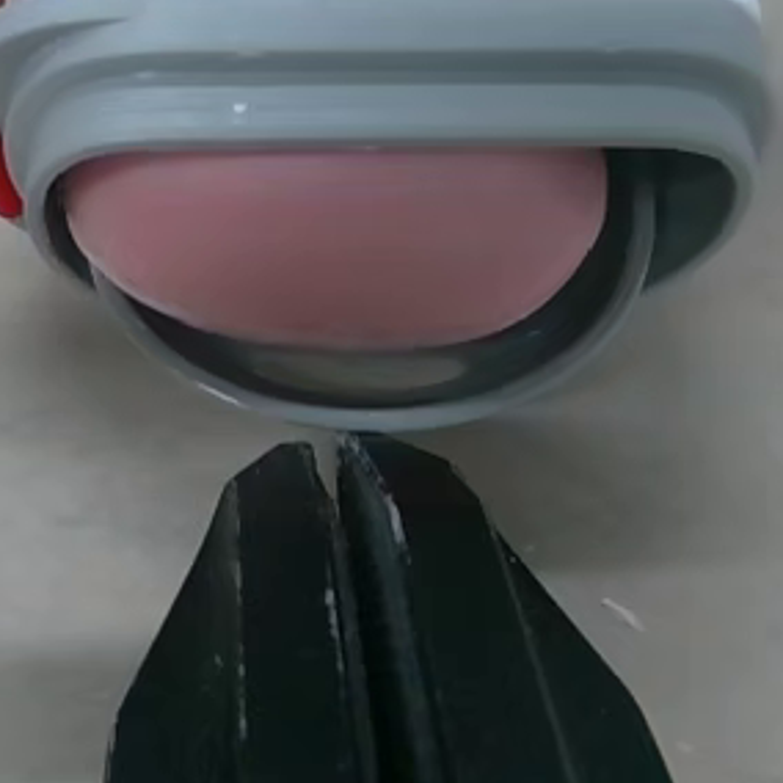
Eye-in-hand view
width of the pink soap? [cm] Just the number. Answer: 1.5
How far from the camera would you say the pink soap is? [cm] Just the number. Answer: 8.2
